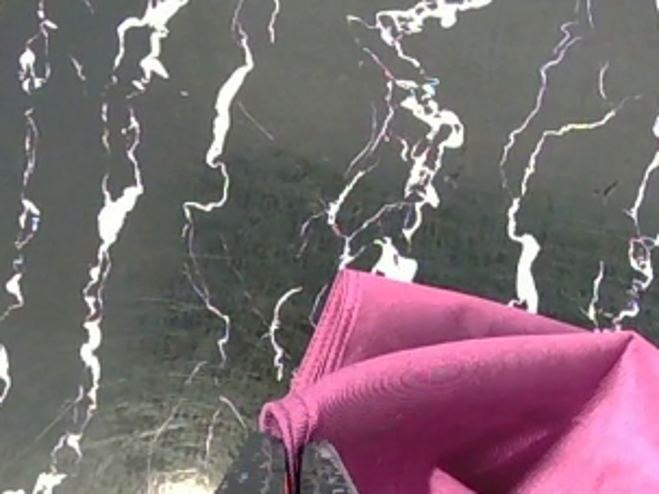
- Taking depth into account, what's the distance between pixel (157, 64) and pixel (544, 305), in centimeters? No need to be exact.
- Approximately 20 cm.
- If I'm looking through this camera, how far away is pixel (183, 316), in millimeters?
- 358 mm.
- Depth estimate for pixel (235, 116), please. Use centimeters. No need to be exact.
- 38 cm, roughly.
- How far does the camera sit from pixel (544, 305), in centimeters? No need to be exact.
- The camera is 36 cm from pixel (544, 305).
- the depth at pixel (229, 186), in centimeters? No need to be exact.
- 37 cm from the camera.
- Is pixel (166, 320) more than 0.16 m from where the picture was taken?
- Yes.
